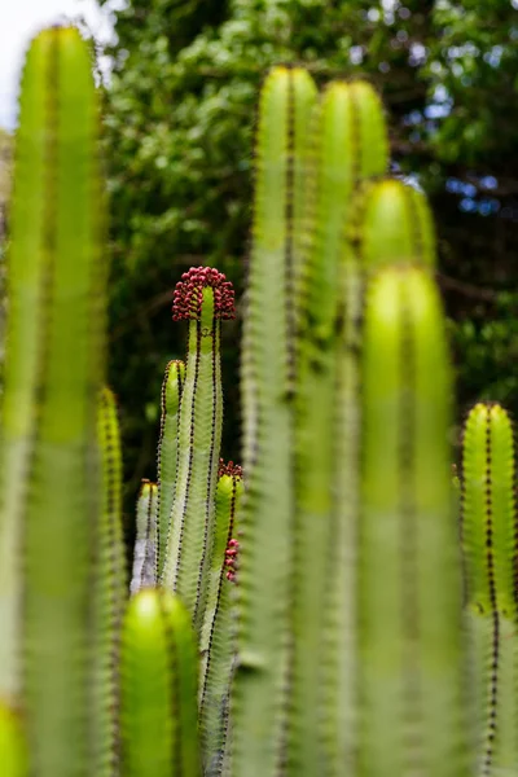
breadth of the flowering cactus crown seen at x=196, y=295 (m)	0.09
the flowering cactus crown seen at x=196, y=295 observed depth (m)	2.30
